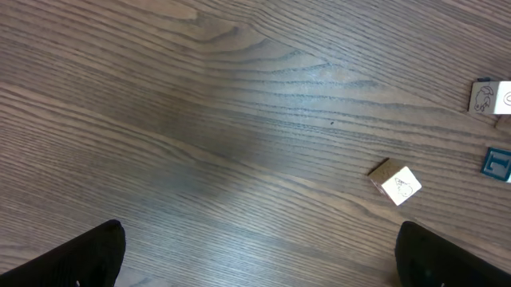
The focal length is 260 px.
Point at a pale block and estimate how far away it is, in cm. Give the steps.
Pixel: (397, 183)
Opposite edges: (380, 163), (408, 197)
Size in the image = √((408 − 380)² + (197 − 163)²) = 44 px
Real size ≈ 4.2 cm
Distance from the camera = focal length × real size / size in the image = 260 × 4.2 / 44 = 24.8 cm
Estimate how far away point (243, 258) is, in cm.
28.9
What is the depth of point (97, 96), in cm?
24.7
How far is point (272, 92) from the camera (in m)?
0.26
